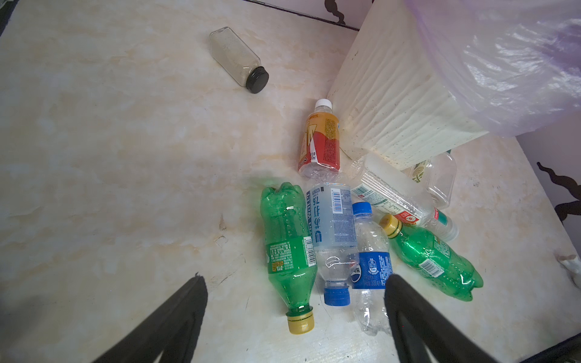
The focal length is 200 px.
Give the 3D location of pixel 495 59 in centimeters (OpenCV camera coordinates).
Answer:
(16.2, -8.7, 16.1)

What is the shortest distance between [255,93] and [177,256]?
266 millimetres

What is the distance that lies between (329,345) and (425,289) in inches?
7.14

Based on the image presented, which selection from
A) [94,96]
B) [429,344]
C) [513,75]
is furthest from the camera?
[94,96]

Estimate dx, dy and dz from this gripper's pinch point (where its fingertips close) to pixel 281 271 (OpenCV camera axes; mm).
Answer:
(-13, 49, 128)

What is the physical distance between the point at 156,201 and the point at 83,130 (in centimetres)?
13.0

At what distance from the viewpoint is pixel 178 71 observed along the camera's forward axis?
33.3cm

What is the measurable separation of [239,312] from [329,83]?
16.10 inches

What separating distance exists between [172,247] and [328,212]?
19.6cm

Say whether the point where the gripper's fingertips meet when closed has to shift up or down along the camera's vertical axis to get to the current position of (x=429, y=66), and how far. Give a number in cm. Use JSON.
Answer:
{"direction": "up", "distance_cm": 14.9}

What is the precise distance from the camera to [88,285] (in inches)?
8.40

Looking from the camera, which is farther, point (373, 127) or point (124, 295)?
point (373, 127)

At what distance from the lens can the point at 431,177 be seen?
34.4 centimetres

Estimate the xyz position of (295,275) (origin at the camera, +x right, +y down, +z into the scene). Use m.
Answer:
(0.003, 0.103, 0.223)

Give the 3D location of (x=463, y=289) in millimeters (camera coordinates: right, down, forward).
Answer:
(244, 155, 291)

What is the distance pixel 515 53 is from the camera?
0.513ft

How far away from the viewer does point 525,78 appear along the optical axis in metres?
0.17

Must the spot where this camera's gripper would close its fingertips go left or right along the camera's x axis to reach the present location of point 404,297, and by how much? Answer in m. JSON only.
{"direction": "right", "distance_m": 0.044}

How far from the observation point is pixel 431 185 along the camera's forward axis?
33.6 cm

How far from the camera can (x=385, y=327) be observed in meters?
0.24

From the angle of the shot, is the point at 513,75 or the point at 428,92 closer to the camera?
the point at 513,75

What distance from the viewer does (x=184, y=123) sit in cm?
30.4

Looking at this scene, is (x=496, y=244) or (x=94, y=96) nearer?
(x=94, y=96)

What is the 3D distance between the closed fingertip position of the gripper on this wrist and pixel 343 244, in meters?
0.17

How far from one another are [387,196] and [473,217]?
254mm

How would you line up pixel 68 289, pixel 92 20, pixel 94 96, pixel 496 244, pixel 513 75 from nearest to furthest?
pixel 513 75
pixel 68 289
pixel 94 96
pixel 92 20
pixel 496 244

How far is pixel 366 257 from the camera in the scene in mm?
264
